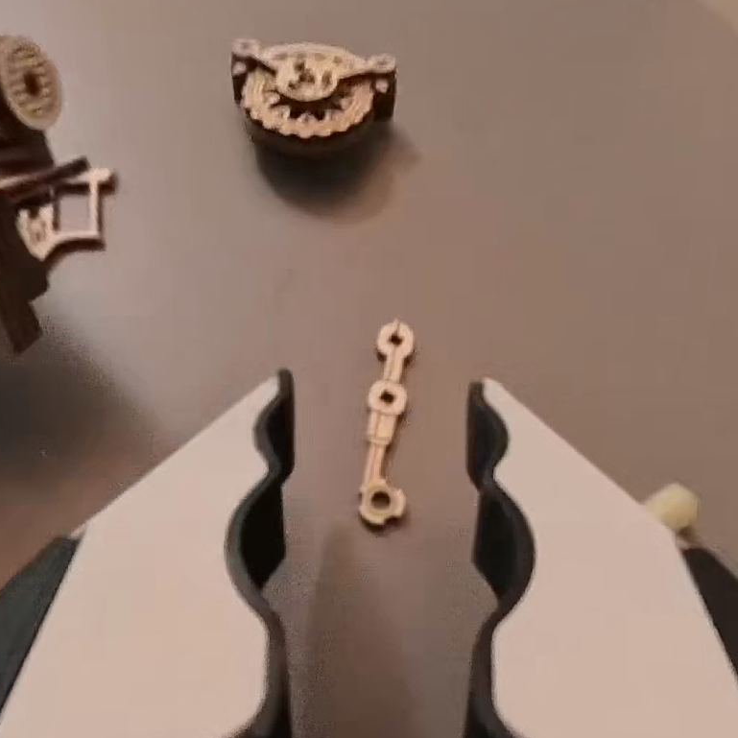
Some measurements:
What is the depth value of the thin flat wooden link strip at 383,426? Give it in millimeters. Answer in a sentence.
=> The range from the camera to the thin flat wooden link strip at 383,426 is 178 mm.
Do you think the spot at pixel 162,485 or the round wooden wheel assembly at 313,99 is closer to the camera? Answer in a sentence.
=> Comparing the spot at pixel 162,485 with the round wooden wheel assembly at 313,99, the nearer to the camera is the spot at pixel 162,485.
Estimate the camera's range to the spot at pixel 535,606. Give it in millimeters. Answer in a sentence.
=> From the lens, the spot at pixel 535,606 is about 82 mm away.
